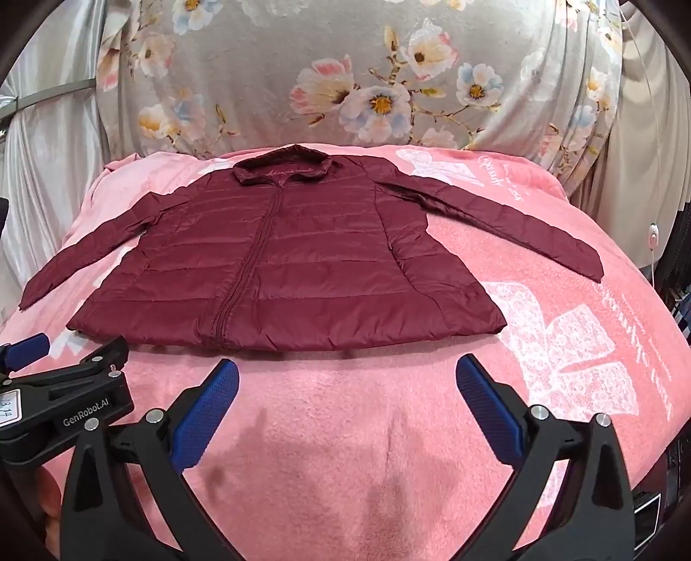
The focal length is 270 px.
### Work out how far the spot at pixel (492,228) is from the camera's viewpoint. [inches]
18.0 inches

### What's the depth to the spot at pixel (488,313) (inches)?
10.8 inches

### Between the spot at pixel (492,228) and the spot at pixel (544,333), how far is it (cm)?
25.2 centimetres

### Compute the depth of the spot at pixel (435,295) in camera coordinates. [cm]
29.3 centimetres

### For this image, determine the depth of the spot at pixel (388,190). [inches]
20.8 inches

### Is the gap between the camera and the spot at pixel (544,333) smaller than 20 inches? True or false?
true

